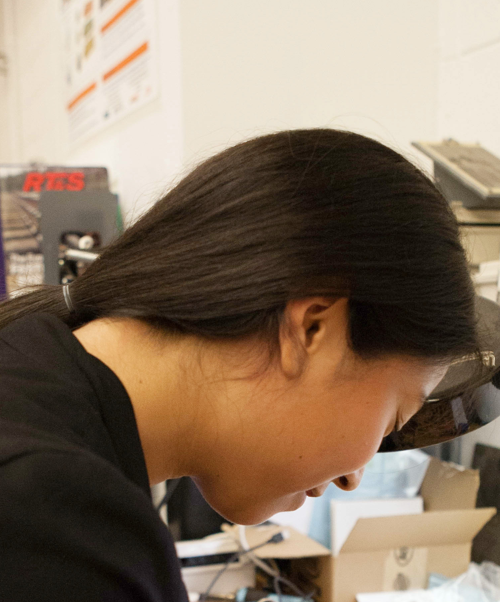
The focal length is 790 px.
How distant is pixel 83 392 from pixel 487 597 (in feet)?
3.62

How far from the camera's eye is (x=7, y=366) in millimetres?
599

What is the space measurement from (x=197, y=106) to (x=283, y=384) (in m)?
1.17

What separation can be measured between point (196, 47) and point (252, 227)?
46.3 inches

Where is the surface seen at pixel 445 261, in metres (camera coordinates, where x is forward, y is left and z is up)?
(0.71, -0.17, 0.03)

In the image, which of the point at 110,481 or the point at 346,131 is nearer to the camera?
the point at 110,481

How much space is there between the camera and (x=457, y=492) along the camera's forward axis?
153cm

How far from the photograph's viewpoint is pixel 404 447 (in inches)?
35.1

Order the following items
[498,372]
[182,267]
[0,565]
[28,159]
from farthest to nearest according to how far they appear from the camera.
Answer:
[28,159] > [498,372] > [182,267] > [0,565]

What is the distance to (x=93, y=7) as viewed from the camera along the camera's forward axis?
7.88 feet

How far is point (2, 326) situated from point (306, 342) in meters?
0.28

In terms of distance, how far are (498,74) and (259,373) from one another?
1264 mm

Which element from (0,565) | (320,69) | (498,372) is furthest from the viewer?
(320,69)

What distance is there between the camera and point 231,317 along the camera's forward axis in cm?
65

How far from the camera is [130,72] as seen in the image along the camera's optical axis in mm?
2079

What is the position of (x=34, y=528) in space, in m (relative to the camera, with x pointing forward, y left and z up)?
(0.46, 0.13, -0.14)

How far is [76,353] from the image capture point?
25.0 inches

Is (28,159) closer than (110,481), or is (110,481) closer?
(110,481)

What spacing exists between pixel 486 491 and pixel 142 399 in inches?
45.8

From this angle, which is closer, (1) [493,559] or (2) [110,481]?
(2) [110,481]

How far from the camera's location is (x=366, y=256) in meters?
0.65

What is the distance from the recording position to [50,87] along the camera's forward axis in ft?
10.3

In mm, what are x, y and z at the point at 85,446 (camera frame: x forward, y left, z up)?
(571, 122, -108)
